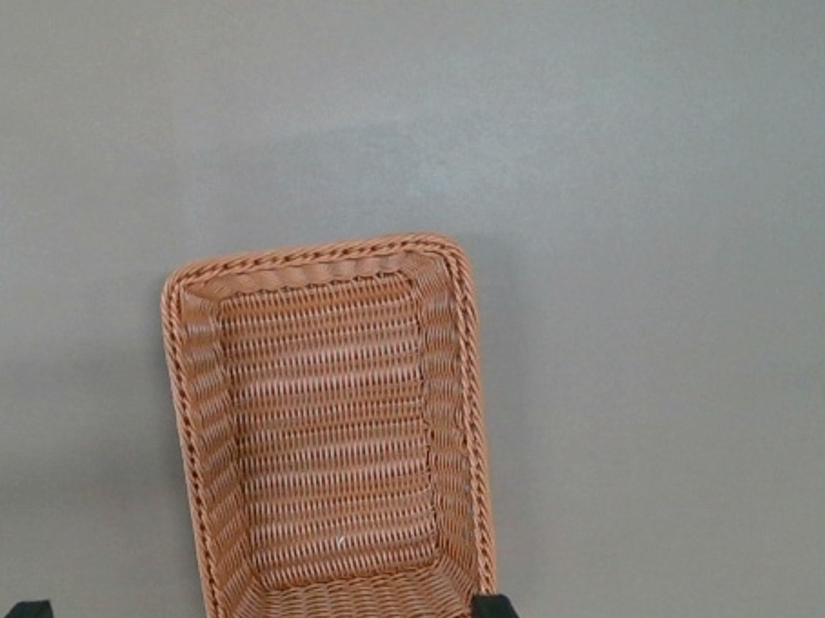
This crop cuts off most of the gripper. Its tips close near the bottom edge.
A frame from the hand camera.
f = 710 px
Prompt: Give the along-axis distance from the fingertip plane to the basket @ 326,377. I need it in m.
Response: 0.425 metres.

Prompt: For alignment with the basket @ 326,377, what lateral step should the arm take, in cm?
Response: Right 2.7 centimetres.

